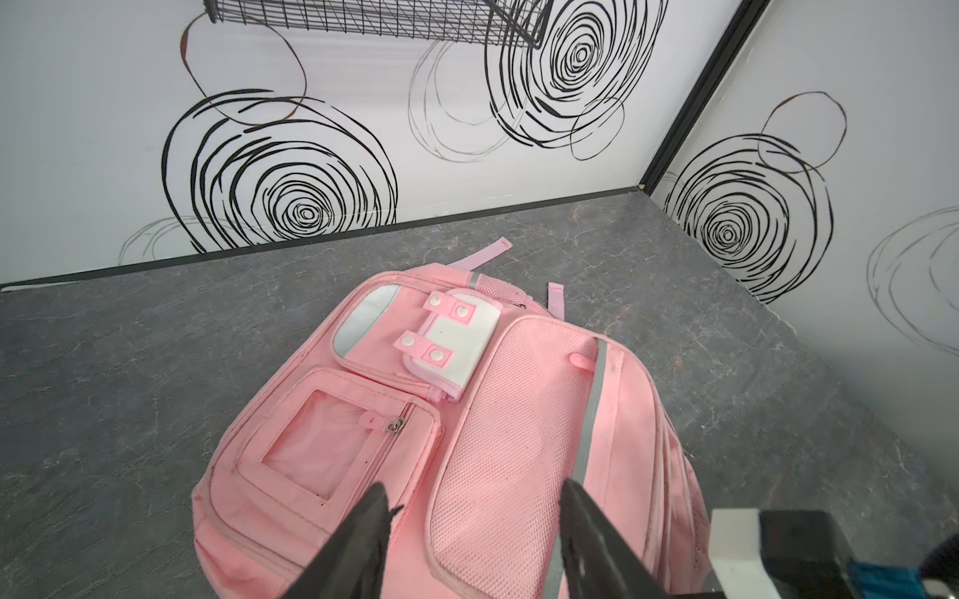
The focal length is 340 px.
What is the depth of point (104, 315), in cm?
41.4
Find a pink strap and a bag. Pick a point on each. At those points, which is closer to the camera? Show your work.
Pink strap: pixel (474, 260), depth ≈ 56.7 cm
Bag: pixel (444, 392), depth ≈ 29.0 cm
Comparison: 29.0 < 56.7
Closer: bag
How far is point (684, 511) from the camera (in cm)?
26.4
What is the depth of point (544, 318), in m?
0.338
